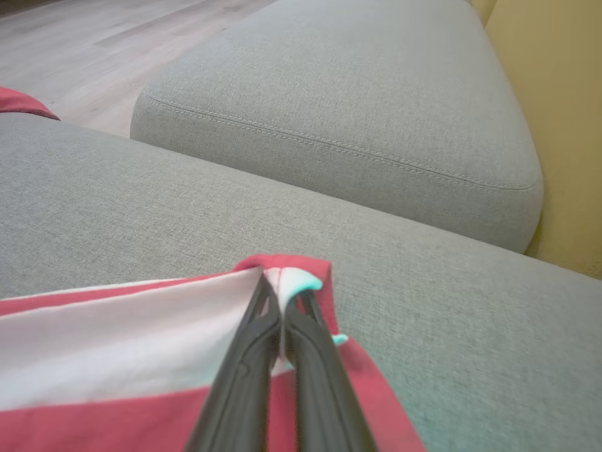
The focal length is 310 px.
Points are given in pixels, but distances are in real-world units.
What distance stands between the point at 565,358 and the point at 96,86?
58.14 inches

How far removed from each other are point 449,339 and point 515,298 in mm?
57

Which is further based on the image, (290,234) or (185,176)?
(185,176)

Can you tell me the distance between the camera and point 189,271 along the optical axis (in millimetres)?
159

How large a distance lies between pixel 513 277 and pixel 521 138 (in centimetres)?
27.4

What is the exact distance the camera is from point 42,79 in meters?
1.168

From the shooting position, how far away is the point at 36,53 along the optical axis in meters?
1.347

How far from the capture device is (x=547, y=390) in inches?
5.32

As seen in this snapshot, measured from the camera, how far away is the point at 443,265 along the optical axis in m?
0.187

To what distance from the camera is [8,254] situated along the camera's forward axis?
0.504ft

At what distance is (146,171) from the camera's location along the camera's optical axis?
0.737ft

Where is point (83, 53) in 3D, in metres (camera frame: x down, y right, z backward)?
(-0.792, -0.993, -1.376)

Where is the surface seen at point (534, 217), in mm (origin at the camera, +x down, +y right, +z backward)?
(-9, 261, -360)

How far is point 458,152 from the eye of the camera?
0.348 m

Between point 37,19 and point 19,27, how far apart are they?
0.157 m

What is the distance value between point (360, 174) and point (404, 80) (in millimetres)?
160

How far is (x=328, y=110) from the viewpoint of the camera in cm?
38.1

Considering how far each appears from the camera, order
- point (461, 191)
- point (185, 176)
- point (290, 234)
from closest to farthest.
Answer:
point (290, 234), point (185, 176), point (461, 191)

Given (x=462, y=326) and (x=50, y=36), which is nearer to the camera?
(x=462, y=326)

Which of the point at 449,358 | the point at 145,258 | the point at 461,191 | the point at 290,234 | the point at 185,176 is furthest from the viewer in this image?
the point at 461,191

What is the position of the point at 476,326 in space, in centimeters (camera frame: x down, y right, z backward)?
(5.0, 8.8, -15.7)

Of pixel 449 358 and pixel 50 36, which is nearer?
pixel 449 358

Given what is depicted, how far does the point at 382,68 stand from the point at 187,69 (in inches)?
10.55
